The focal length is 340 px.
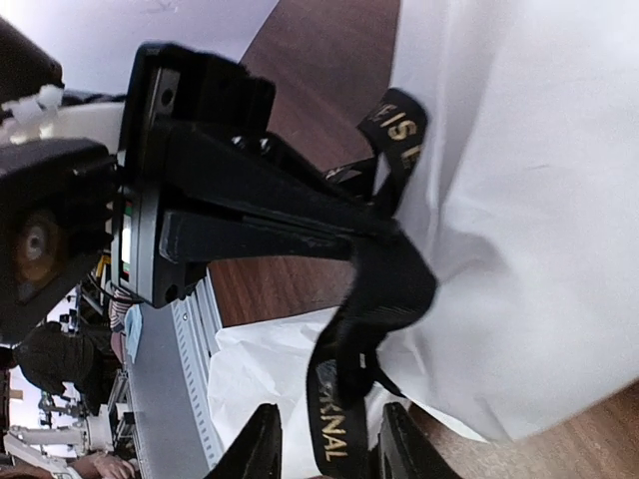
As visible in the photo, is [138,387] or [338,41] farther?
[138,387]

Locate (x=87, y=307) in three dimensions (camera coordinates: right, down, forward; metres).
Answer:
(-2.669, 0.791, 3.114)

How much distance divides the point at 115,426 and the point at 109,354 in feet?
7.867

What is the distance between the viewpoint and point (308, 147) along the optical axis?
29.0 centimetres

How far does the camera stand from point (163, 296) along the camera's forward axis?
0.120 metres

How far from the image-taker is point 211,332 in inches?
14.36

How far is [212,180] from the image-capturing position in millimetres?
102

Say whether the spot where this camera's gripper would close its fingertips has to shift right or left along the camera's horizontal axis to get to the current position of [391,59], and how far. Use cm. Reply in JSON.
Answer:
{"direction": "right", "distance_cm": 5.0}

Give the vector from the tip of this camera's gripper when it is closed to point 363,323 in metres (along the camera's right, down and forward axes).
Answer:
(0.010, -0.029, 0.005)

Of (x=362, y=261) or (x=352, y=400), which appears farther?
(x=352, y=400)

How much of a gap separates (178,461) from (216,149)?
50.9 centimetres

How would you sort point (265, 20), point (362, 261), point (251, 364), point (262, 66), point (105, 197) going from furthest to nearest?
point (265, 20)
point (262, 66)
point (251, 364)
point (362, 261)
point (105, 197)

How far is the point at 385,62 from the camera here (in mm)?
236

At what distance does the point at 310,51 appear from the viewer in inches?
12.62

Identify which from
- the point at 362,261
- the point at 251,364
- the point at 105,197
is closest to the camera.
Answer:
the point at 105,197

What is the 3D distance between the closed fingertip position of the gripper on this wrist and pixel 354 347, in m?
0.028

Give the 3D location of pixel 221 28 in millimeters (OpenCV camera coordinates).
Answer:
(-165, -333, 452)

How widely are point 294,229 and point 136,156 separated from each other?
0.064m

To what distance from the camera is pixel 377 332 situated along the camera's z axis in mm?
105

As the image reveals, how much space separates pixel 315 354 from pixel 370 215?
5.6 centimetres

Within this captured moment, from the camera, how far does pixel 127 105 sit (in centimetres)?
10.3

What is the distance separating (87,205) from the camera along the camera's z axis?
0.067 meters

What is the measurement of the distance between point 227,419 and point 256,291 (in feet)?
0.481

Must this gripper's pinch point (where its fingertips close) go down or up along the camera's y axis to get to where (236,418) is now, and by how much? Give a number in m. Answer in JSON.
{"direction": "down", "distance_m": 0.050}

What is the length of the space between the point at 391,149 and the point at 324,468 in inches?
5.51

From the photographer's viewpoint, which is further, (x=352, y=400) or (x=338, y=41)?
(x=338, y=41)

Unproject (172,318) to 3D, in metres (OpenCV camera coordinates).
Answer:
(-0.228, 0.122, 0.464)
